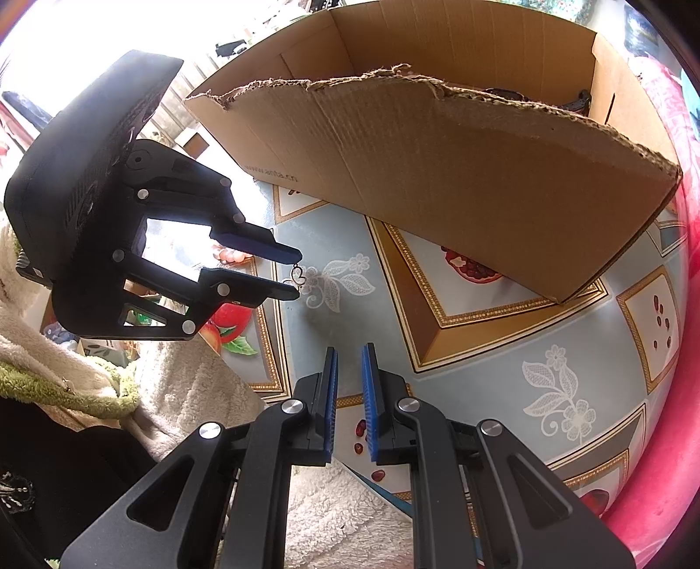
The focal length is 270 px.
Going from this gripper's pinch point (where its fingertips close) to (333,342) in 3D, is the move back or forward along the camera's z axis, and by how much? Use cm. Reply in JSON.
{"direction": "forward", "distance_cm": 3.0}

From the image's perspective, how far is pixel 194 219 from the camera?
0.14 meters

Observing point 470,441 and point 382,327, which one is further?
point 382,327

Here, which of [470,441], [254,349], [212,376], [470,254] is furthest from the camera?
[212,376]

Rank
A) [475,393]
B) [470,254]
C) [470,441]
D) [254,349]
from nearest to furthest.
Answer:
[470,441], [475,393], [470,254], [254,349]

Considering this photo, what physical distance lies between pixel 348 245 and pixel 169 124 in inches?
100.25

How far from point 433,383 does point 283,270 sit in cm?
12.7

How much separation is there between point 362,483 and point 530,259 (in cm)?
14.9

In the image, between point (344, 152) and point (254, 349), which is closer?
point (344, 152)

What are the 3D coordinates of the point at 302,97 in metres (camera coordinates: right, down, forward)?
(-0.020, -0.085, 0.096)

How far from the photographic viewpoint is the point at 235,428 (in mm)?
71

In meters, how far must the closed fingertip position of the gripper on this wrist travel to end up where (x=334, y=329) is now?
0.04

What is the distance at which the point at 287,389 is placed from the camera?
0.16 m

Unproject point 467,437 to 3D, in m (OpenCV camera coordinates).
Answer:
(0.037, 0.046, 0.068)

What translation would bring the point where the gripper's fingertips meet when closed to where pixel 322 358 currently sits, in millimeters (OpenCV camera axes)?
(-16, 5, 28)

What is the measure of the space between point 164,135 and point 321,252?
8.313 ft

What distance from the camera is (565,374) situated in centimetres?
10.6

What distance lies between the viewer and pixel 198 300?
122 mm

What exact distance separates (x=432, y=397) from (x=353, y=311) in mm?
69

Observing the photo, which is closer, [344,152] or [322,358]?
[344,152]

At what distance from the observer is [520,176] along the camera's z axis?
0.07 metres

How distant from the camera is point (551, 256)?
94mm

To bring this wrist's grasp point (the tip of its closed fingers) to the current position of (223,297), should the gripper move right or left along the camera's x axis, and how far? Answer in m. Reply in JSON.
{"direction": "left", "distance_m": 0.067}

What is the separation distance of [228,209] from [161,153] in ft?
0.19

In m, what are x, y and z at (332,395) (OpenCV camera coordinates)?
(-0.005, 0.037, 0.089)

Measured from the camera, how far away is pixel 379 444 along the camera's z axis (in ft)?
0.22

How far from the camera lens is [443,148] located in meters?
0.09
